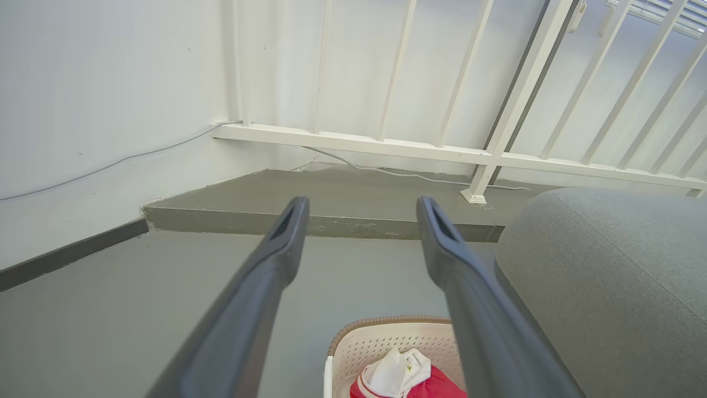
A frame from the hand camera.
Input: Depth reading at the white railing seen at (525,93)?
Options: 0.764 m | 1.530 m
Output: 0.764 m
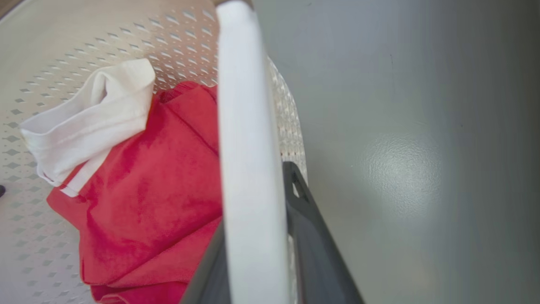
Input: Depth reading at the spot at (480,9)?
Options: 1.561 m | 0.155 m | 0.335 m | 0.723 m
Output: 0.155 m
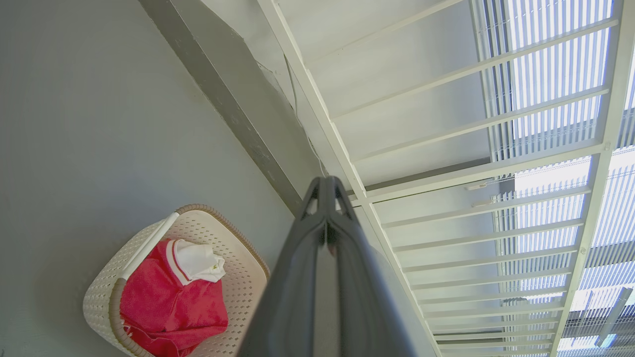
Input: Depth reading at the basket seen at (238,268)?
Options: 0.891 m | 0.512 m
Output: 0.512 m
